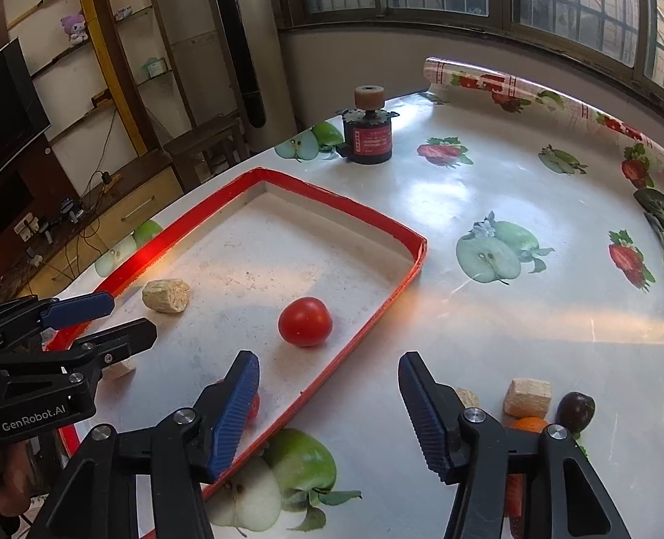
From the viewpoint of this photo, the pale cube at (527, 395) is 13.5 centimeters away.
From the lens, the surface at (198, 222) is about 27.9 centimeters away.
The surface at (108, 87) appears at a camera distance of 117.9 centimeters.
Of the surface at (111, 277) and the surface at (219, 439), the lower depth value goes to the surface at (219, 439).
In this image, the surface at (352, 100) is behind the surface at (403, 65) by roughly 39.1 centimeters.
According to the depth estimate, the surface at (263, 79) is 154.4 centimeters from the camera.
